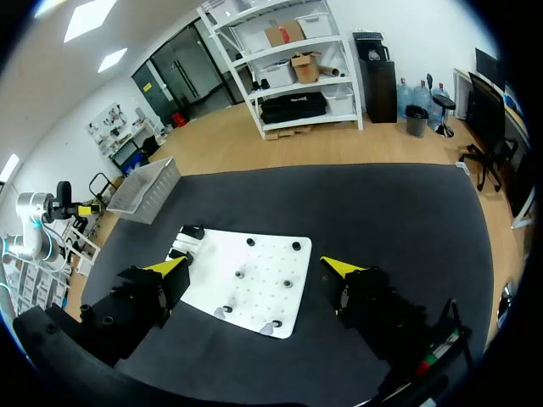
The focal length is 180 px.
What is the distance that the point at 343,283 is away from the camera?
0.229ft

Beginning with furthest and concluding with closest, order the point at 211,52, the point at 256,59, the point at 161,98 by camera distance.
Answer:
the point at 161,98
the point at 211,52
the point at 256,59

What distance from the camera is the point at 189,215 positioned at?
1.420 feet

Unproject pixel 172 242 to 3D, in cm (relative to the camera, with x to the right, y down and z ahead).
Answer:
(-21.2, 10.8, 39.2)

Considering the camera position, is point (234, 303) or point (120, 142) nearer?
point (234, 303)

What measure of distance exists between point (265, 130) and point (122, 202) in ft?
5.763

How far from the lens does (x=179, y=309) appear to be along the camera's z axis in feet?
0.865

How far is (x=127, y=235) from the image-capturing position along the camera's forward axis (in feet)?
1.642

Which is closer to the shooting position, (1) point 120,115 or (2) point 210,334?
(2) point 210,334

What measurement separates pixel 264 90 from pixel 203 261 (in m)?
1.836

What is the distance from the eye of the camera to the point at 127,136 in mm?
3431

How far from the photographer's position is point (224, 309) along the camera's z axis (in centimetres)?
23.7

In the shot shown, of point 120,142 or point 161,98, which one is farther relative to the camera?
point 161,98

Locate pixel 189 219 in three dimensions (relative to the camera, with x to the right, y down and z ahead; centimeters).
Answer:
(-17.5, 5.3, 42.3)

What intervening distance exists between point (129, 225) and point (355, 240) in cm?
69.8

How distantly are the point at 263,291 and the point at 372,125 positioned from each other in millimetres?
2028

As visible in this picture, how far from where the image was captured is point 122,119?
3.260 m

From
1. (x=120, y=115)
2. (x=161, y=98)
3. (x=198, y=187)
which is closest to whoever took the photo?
(x=198, y=187)

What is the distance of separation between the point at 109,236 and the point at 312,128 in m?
2.074

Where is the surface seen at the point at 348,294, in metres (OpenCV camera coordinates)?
(0.039, 0.043, 0.064)

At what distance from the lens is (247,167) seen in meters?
1.854

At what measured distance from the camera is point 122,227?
55.4cm

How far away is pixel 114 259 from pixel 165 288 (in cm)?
61.0
